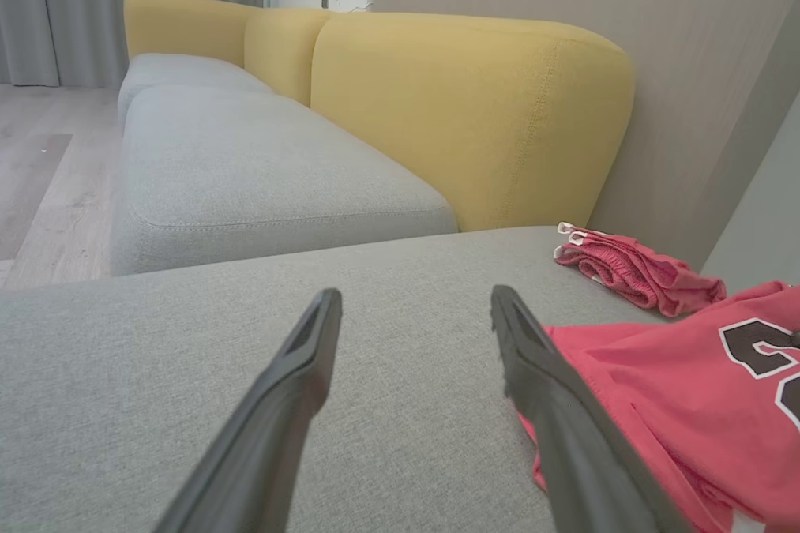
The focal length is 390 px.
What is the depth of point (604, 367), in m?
0.24
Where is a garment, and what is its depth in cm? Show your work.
Location: (654, 279)
Endpoints: (625, 298), (648, 247)
Size in the image = √((648 - 625)² + (298 - 247)²) = 56 px
True size ≈ 6.1 cm
Distance from the camera = focal length · true size / size in the image = 390 · 6.1 / 56 = 42.5 cm
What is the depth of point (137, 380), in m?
0.23
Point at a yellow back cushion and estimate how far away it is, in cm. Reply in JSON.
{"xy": [486, 99], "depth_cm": 73.0}
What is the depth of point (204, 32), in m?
2.27
